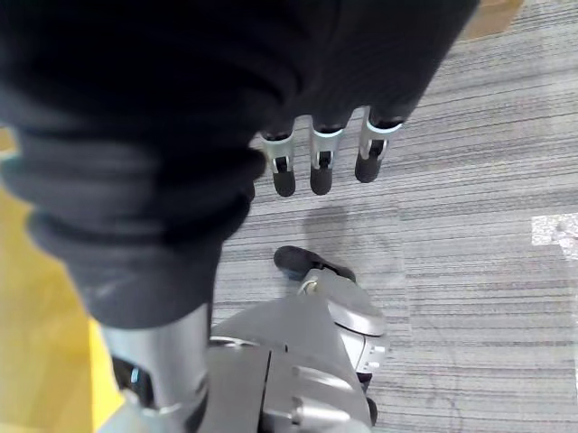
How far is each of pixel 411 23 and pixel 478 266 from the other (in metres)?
0.614

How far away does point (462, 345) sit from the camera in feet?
1.827

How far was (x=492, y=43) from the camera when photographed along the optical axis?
0.571 metres

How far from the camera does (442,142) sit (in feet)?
1.920

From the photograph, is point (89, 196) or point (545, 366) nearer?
point (89, 196)

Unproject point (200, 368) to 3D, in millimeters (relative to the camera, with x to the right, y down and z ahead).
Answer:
(-23, 42, 86)

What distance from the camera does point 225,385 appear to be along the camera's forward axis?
125 millimetres

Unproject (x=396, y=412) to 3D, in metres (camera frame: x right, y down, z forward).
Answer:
(0.250, 0.376, 0.587)

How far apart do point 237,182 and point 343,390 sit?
0.415 ft

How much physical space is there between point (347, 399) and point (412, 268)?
1.665ft

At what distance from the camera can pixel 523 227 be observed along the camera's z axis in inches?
21.18

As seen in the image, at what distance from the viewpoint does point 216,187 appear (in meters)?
0.061

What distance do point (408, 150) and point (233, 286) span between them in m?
0.486

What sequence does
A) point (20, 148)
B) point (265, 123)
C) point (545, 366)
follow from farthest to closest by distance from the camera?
point (545, 366)
point (265, 123)
point (20, 148)

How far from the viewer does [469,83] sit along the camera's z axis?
22.81 inches

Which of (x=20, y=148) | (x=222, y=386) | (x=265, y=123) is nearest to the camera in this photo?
(x=20, y=148)

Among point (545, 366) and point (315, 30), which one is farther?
point (545, 366)

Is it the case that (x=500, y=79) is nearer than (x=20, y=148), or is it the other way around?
(x=20, y=148)

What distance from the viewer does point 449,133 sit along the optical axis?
1.914ft

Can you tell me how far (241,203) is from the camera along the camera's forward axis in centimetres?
7.3

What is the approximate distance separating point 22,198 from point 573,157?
2.537 feet

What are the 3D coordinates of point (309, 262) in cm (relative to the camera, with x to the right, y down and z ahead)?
(7.0, 6.5, 58.4)

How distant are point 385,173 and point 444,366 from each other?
1.335 feet
